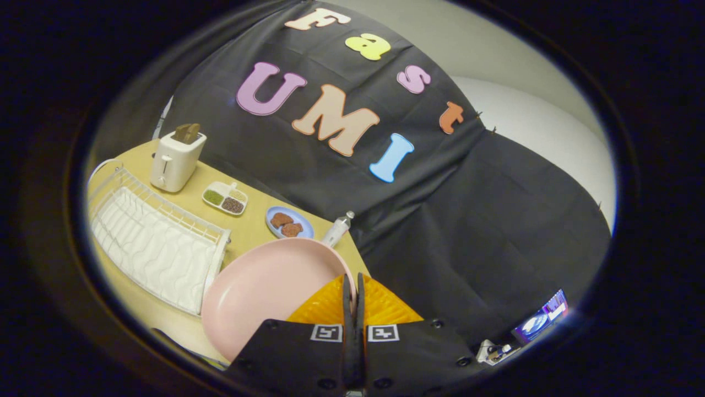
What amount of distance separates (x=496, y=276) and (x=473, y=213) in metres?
0.441

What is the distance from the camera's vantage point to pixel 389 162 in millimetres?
975

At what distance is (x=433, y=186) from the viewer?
1.124 meters

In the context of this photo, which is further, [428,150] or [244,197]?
[428,150]

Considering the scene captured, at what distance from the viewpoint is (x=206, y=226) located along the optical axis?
32.6cm

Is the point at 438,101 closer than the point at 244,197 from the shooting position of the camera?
No

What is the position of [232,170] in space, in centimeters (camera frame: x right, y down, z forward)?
(-62.3, -20.3, 74.8)

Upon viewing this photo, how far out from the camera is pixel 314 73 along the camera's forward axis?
62.0cm

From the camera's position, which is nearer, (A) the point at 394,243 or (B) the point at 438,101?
(B) the point at 438,101

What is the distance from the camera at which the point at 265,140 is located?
73.4cm

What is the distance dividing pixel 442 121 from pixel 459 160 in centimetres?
34.5

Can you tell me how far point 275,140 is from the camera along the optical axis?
0.750 metres

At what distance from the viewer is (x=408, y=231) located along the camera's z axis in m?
1.173

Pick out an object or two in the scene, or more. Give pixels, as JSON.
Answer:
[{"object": "pink plate", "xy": [265, 291]}]

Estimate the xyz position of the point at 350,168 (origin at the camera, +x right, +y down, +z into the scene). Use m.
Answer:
(-0.029, -0.224, 0.932)

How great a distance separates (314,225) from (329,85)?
789 mm

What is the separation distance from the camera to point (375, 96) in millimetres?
765

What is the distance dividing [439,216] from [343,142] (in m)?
0.766
